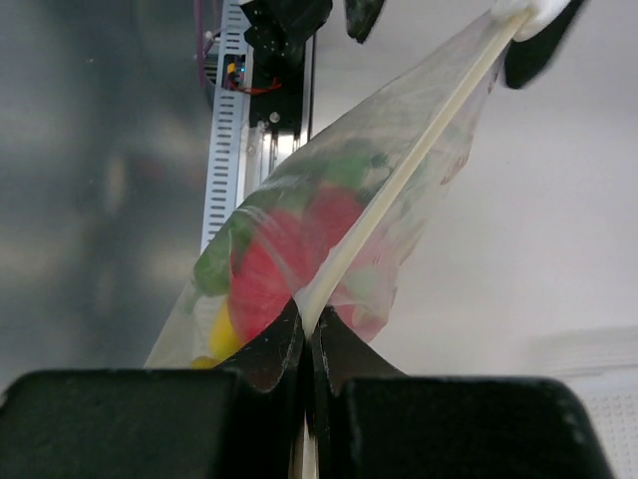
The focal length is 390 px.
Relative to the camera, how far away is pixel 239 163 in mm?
515

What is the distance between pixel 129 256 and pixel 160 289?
59 mm

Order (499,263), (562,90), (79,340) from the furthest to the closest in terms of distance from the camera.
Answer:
(562,90) → (499,263) → (79,340)

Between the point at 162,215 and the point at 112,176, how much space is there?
0.085m

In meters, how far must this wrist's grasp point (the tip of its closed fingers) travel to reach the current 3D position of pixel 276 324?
0.044

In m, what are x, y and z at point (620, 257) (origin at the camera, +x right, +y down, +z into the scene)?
(0.412, 0.021, 0.527)

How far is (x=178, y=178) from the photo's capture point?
0.508 m

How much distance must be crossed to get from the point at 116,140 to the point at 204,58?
0.536 feet

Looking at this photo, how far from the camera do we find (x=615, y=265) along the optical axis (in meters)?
0.524

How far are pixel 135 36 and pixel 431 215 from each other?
0.473 meters

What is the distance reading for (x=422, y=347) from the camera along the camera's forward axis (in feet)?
1.622

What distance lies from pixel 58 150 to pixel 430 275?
511 millimetres

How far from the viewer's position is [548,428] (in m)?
0.031

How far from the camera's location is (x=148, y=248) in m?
0.492

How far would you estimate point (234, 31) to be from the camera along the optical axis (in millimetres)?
544

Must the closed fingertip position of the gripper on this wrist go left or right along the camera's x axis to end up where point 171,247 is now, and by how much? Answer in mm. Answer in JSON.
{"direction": "left", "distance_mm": 183}

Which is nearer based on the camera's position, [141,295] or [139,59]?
[141,295]

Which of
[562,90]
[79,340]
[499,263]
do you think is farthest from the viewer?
[562,90]

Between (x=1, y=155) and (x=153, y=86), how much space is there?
210 mm

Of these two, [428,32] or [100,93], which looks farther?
[428,32]

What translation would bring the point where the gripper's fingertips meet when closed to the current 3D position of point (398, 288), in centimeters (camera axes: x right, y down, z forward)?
(10.6, 3.9, 35.5)

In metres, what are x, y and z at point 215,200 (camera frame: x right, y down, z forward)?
(-0.134, -0.055, 0.506)

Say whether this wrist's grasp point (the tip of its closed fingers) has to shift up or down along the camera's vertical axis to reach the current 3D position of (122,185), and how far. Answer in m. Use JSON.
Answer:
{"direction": "up", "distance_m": 0.095}

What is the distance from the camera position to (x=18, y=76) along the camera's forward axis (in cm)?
51.3

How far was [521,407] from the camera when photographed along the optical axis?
3.2cm

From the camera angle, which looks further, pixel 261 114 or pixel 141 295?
pixel 261 114

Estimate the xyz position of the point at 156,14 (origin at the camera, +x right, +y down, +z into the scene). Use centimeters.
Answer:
(-22.8, -31.9, 54.0)
